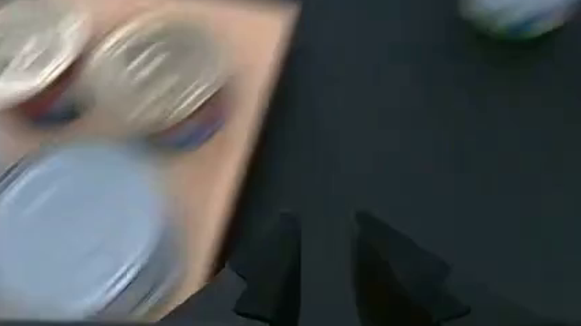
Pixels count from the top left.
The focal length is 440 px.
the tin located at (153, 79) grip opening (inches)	3.5
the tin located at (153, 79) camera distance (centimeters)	26.1
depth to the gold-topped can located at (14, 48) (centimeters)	27.1
